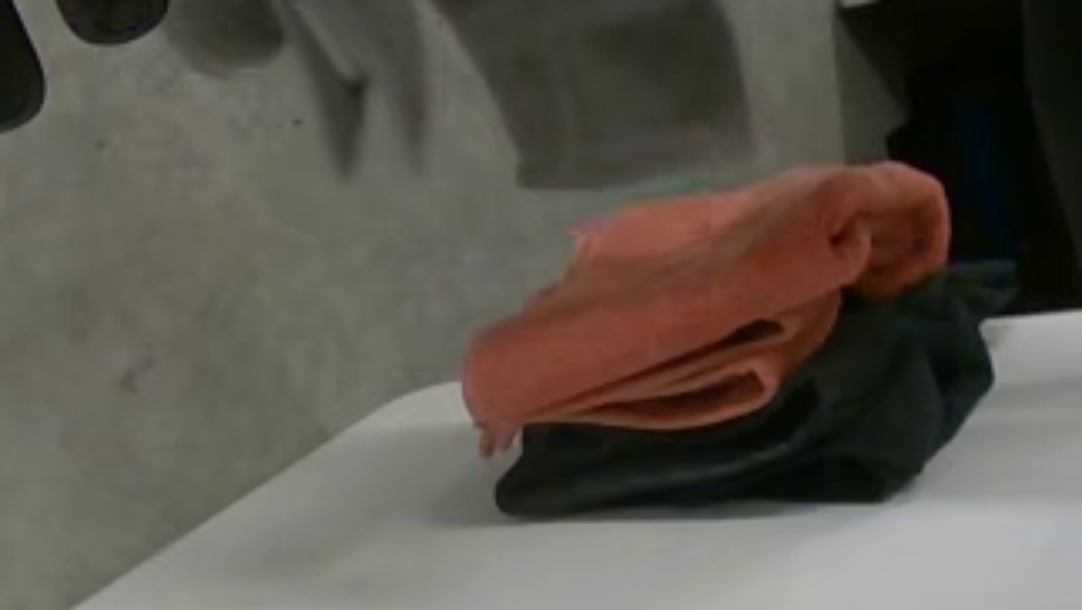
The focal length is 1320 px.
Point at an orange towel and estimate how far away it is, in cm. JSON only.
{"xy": [685, 310], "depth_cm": 56.1}
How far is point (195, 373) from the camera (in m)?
0.866
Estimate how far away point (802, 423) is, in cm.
55.8
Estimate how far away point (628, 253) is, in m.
0.668
